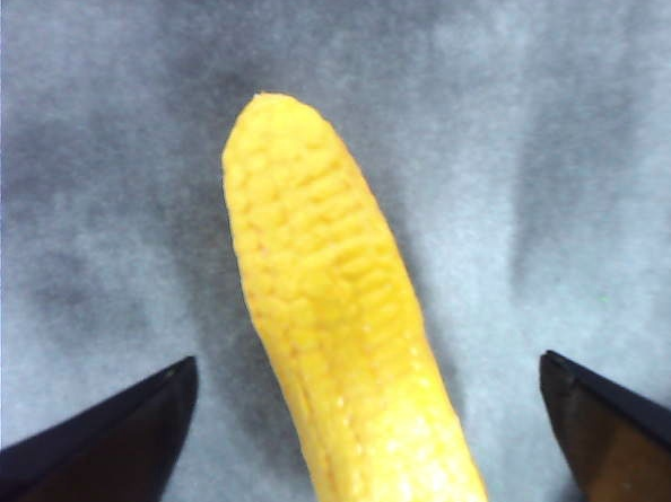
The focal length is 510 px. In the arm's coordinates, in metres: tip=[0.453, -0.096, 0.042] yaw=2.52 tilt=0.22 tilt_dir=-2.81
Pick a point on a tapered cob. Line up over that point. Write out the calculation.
Tapered cob: at (340, 335)
Going straight down, the gripper lands at: (357, 335)
Gap right in the picture ≈ -0.008 m
Gap up in the picture ≈ 0.013 m
Picture right, in the arm's axes = (cos(yaw), sin(yaw)) = (cos(2.52), sin(2.52)) = (-0.813, 0.582)
Picture up, in the arm's axes = (-sin(yaw), cos(yaw)) = (-0.582, -0.813)
Move = gap right × picture right + gap up × picture up = -0.008 × (-0.813, 0.582) + 0.013 × (-0.582, -0.813) = (-0.001, -0.015) m
New position = tip + move = (0.453, -0.096) + (-0.001, -0.015) = (0.452, -0.111) m
Length of the move = √((-0.001)² + (-0.015)²) = 0.015 m
Lined up to begin with (within 0.02 m)? 0.015 < 0.02, so yes
